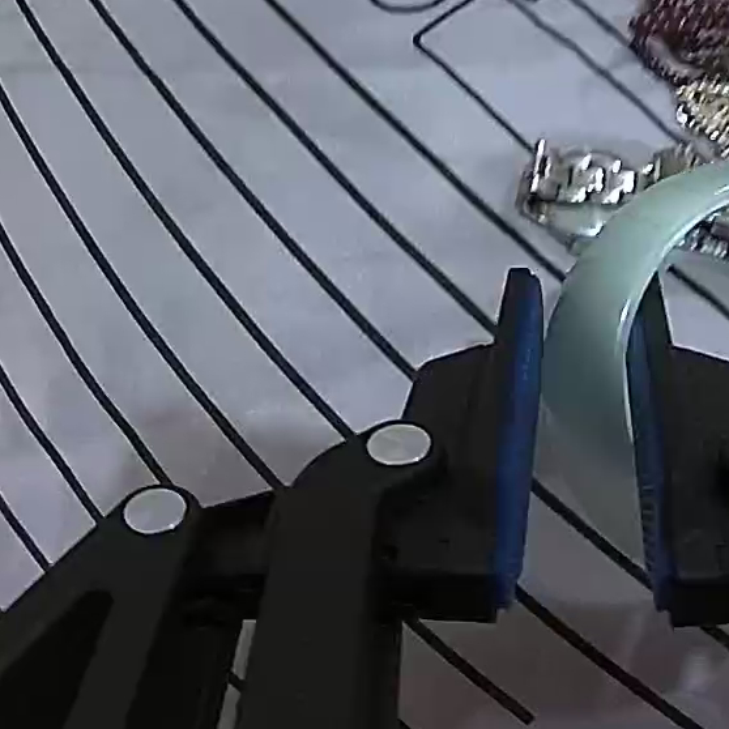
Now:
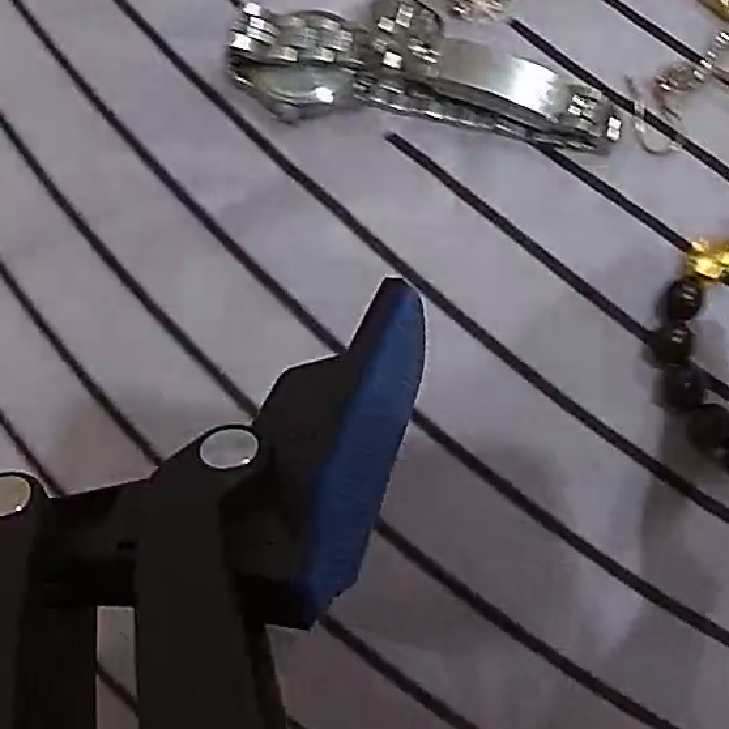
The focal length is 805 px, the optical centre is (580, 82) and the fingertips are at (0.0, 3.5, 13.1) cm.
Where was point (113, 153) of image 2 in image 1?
[416, 285]
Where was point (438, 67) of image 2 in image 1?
[721, 211]
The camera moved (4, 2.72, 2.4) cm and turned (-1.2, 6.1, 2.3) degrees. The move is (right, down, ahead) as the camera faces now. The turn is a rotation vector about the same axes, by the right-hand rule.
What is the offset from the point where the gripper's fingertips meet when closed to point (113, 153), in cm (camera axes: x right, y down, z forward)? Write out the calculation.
Match in image 1: (416, 285)
Lens distortion: too large to triangulate
Depth ≈ 13.8 cm
Right of the camera ≈ -9.1 cm
Down from the camera ≈ 1.4 cm
From the fingertips = (right, down, depth) - fingertips = (-9.1, 1.4, 13.8) - (0.0, 3.5, 13.1) = (-9.1, -2.1, 0.7) cm
Between the fingers? no
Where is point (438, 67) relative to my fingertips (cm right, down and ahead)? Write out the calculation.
Match in image 1: (721, 211)
Lens distortion: small
With the camera's turn undone = (721, 211) rotated by (1.2, -6.1, -2.3) degrees = (638, 188)
Shift in x = 638 - 438 = 200 px
Pixels from centre = 638 - 580 = 58 px
Depth = (focal length · move right - pixels from centre · move ahead) / shift = (805 · 4 - 58 · 2.4) / 200 = (3220 - 139.2) / 200 = 3080.8 / 200 = 15.4 cm
Right of the camera = (x - centre x) · depth / focal length = (438 - 580) · 15.4 / 805 = -2.7 cm
Down from the camera = (y - centre y) · depth / focal length = (67 - 82) · 15.4 / 805 = -0.3 cm
From the fingertips = (right, down, depth) - fingertips = (-2.7, -0.3, 15.4) - (0.0, 3.5, 13.1) = (-2.7, -3.8, 2.3) cm
Between the fingers? no
